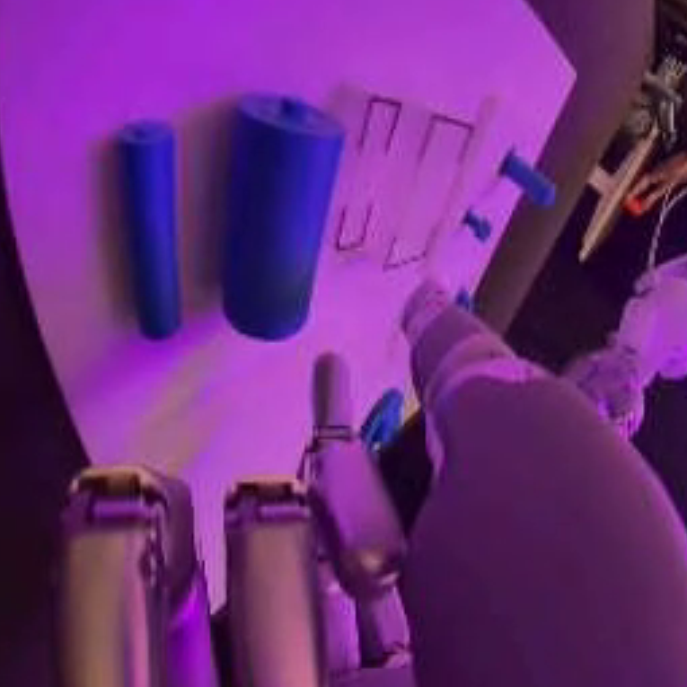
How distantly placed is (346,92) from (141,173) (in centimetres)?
8.2

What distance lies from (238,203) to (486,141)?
18.8 centimetres

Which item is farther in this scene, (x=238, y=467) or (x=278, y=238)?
(x=238, y=467)

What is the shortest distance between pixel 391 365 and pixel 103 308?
25.5cm

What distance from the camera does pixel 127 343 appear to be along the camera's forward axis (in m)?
0.118

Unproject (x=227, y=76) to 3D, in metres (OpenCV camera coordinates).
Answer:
(-0.036, -0.064, 0.100)

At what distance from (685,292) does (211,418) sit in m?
0.492

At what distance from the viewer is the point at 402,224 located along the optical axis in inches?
7.46

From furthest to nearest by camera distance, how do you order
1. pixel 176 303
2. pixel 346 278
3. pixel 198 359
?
1. pixel 346 278
2. pixel 198 359
3. pixel 176 303

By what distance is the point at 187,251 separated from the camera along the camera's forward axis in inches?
4.76

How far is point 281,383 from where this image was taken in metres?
0.202

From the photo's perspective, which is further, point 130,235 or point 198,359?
point 198,359

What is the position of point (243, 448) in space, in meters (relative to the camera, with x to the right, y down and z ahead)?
(-0.058, 0.046, 0.202)

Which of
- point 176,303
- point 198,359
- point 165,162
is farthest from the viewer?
point 198,359

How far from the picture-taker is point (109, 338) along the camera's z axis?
0.111 meters

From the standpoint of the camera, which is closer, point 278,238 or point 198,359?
point 278,238

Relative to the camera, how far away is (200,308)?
137mm

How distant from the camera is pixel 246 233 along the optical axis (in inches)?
4.36

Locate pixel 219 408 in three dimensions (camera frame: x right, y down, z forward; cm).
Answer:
(-6.0, 2.3, 17.2)

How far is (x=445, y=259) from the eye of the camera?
283mm

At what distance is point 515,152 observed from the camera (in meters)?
0.269

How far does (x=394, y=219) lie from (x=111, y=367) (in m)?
0.135

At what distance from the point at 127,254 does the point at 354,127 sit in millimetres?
87
